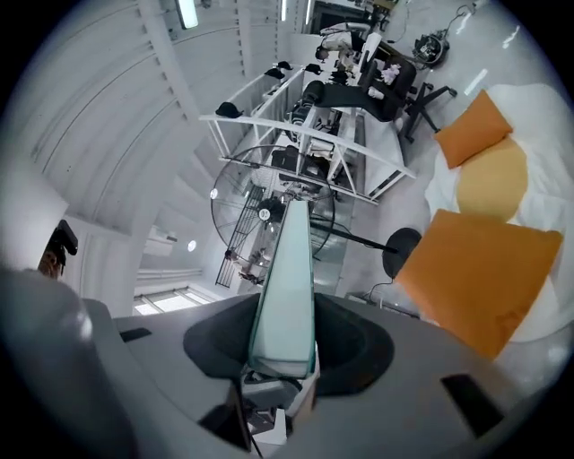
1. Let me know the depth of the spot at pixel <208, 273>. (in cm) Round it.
Somewhere near 665 cm.
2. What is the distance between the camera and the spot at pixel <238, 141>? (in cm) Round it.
153 cm, roughly.
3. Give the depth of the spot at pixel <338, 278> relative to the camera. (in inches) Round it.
Roughly 51 in.
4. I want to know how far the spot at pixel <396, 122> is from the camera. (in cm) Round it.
118 cm from the camera.
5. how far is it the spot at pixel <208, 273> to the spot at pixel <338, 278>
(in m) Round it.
Estimated: 7.57 m.
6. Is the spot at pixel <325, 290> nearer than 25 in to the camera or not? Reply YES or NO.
NO.
